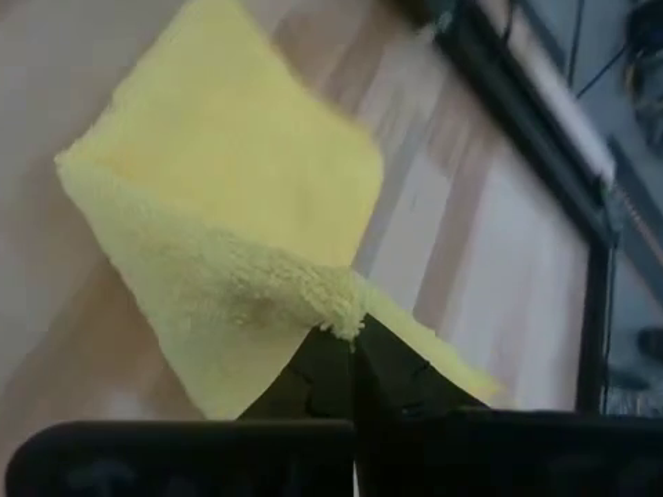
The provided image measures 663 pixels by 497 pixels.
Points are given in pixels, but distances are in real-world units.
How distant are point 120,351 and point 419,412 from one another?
0.492ft

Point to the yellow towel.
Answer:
(228, 236)

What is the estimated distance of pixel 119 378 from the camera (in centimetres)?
17.1

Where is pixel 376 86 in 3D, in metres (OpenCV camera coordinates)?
(0.031, -0.115, 0.321)

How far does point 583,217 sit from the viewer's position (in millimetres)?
489

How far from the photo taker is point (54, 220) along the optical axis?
0.547ft

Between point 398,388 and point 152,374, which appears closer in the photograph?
point 398,388

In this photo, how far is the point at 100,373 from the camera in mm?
167

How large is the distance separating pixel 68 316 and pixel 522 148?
41.6cm

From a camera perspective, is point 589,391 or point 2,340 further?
point 589,391

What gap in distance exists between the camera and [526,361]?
0.38 m

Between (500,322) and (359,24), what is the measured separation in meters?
0.25

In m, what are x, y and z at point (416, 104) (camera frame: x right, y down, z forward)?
(0.065, -0.111, 0.350)

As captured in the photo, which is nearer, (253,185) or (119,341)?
(119,341)

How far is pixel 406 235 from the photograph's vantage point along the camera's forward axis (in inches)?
12.16

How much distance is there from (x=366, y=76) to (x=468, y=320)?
0.19 metres

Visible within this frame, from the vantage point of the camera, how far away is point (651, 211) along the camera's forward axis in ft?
12.13

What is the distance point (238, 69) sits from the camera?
9.31 inches
